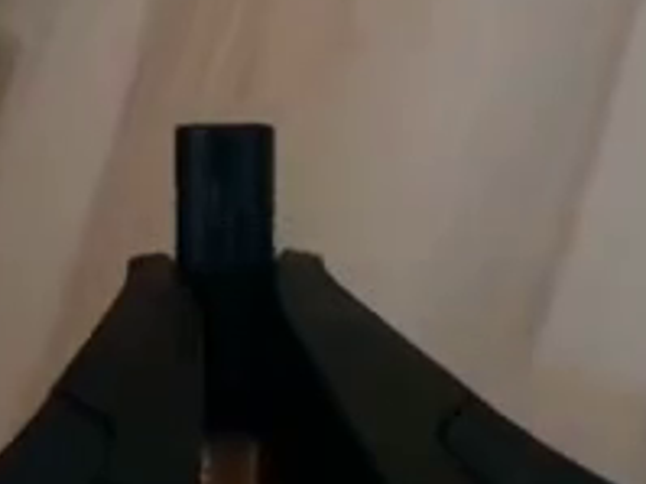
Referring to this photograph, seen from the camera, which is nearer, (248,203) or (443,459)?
(443,459)

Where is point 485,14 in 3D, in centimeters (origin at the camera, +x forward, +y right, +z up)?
(20.6, 3.0, 4.4)

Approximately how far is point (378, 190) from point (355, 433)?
135 millimetres

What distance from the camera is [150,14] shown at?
0.204m

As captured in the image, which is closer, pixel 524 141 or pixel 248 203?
pixel 248 203

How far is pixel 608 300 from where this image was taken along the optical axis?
0.677 feet

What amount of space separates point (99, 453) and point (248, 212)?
38 mm

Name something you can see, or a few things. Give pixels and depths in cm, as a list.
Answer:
- small dark battery (222,193): 9.9 cm

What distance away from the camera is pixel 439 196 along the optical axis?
0.206 meters

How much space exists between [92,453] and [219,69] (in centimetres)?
14.7

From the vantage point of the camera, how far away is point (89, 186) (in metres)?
0.204

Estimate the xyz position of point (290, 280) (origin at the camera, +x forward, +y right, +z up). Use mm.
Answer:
(101, -3, -4)

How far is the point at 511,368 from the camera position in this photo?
206 millimetres

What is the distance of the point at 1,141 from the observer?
8.00 inches

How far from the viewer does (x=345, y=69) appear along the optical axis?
205 millimetres

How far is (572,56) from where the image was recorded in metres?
0.206

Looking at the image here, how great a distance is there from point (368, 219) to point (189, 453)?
5.50 inches
